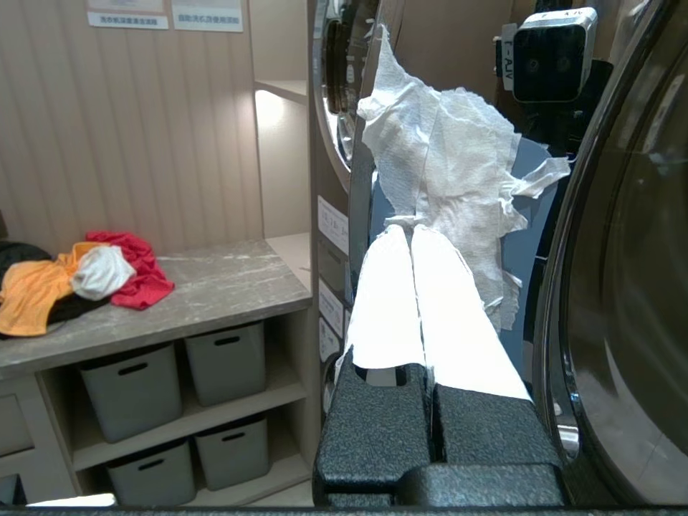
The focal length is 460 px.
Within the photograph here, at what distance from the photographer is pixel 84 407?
1.49m

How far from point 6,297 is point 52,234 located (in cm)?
33.4

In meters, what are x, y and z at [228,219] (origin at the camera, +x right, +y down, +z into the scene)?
(-0.429, -0.143, 1.768)

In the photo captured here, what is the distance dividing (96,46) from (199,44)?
11.41 inches

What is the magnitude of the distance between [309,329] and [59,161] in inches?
35.53

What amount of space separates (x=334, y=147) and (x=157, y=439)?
109.0 cm

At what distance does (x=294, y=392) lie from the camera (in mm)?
1649

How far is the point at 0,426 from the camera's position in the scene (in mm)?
1212

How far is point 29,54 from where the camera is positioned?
130.6 centimetres

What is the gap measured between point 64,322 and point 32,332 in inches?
3.08

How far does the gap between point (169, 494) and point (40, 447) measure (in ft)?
1.69

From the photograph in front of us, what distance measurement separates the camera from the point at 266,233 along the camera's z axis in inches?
72.34

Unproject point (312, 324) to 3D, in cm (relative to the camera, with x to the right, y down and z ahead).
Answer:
(-9.7, 20.2, 143.4)

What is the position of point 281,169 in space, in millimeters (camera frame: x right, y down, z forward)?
(-233, -329, 1749)

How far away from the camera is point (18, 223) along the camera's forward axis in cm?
144.2

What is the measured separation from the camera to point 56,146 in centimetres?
141.5

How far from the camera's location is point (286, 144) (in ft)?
5.63

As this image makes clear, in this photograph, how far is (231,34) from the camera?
4.981ft
